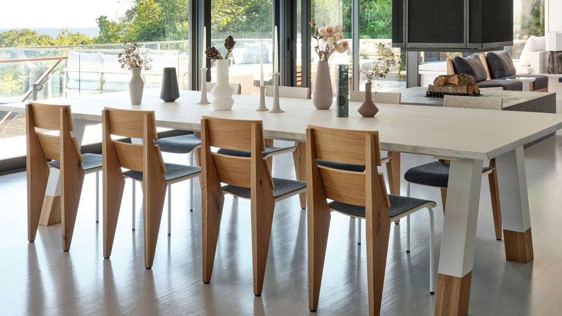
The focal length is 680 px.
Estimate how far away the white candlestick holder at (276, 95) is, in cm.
413.3
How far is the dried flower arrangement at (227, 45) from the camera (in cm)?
428.9
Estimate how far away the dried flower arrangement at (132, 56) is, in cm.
455.5
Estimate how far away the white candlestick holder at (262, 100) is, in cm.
421.9
